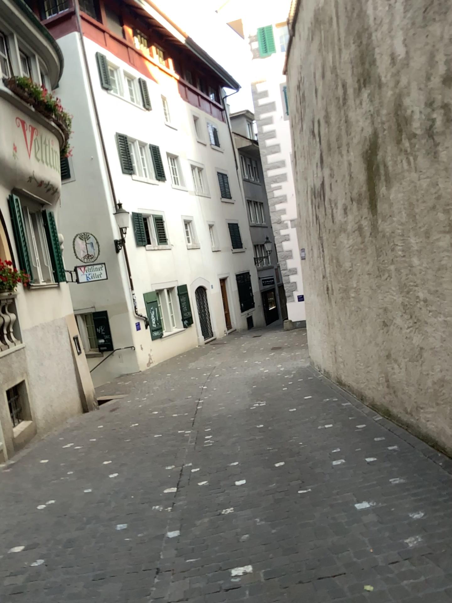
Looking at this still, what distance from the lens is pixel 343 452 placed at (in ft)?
14.9

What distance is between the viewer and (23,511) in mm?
4352

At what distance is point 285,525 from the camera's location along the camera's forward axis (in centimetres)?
322

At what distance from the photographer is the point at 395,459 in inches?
162

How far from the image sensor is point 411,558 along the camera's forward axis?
2.55 meters

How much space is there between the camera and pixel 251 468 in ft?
15.0

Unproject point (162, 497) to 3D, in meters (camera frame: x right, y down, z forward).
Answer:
(-0.53, 1.72, 4.24)

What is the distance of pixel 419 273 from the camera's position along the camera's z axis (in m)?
4.10

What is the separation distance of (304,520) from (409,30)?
3507mm

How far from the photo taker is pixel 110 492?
459 cm

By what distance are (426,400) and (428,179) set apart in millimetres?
1860

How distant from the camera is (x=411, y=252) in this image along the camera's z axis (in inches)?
163

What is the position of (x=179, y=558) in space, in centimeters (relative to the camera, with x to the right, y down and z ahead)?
(-28, 159, 302)

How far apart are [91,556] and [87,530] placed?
1.58 ft

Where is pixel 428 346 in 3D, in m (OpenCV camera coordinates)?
(1.67, 0.42, 4.09)
